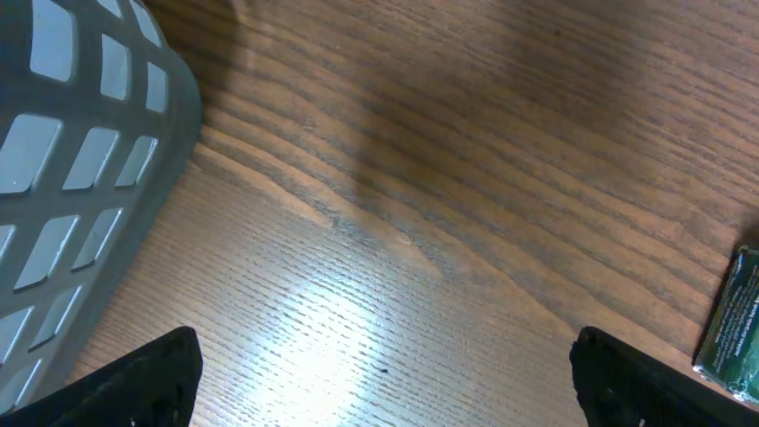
- What is the lateral distance, with direction, from the gripper tips to the dark green ointment box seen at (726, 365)?
- 15.5 cm right or so.
- What is the projected distance from the fingertips to the dark green ointment box along the approach direction?
- Roughly 5.4 cm.
- wrist view, how much up or down to line the jaws with the dark green ointment box?
- The dark green ointment box is 6.4 cm down.
